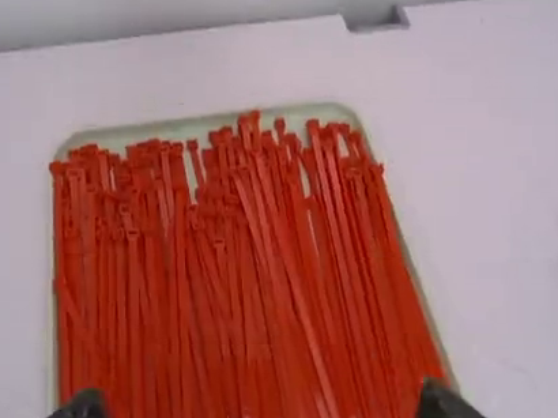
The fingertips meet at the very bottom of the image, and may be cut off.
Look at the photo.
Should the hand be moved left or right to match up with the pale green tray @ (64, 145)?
left
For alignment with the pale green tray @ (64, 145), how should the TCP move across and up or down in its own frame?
left: 16.4 cm / down: 6.7 cm
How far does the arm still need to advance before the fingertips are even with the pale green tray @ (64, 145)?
35.4 cm
